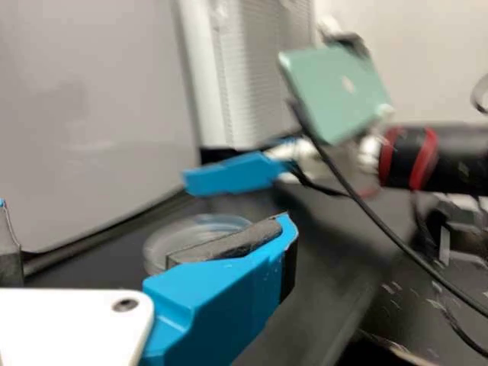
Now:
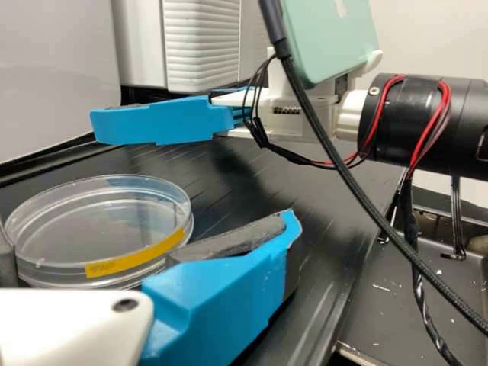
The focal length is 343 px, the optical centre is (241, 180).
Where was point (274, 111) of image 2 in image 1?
[312, 160]
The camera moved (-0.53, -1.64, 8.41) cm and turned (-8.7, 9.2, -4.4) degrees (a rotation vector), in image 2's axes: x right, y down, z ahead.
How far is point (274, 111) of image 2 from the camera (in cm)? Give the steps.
Same point in image 1: (312, 160)
Lens distortion: small
Without the rotation = (312, 160) rotated by (8.7, -9.2, 4.4) degrees = (260, 111)
Shift in x = 260 - 274 = -14 px
Pixels from centre = 260 - 241 = 19 px
Depth = (focal length · move right - pixels from centre · move ahead) / shift = (343 · (-0.53) - 19 · 8.41) / (-14) = (-181.79 - 159.79) / (-14) = -341.58 / (-14) = 24.4 cm
